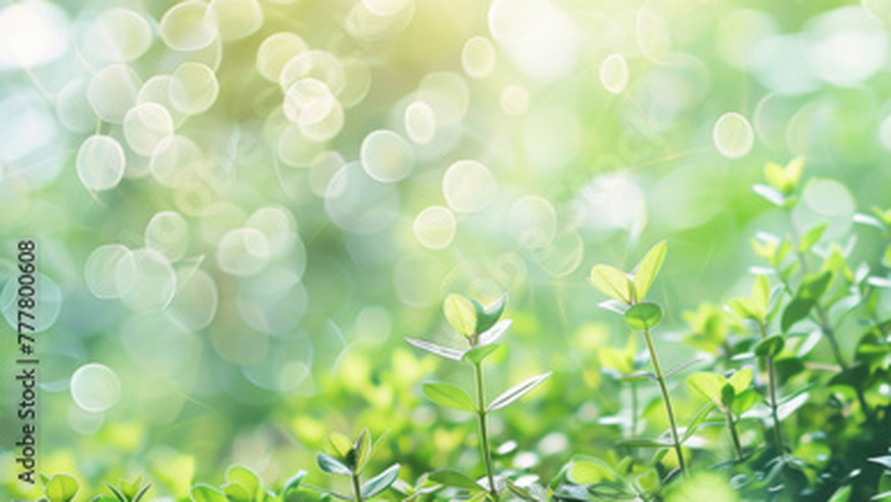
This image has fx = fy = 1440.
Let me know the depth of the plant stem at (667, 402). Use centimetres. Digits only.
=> 42.6
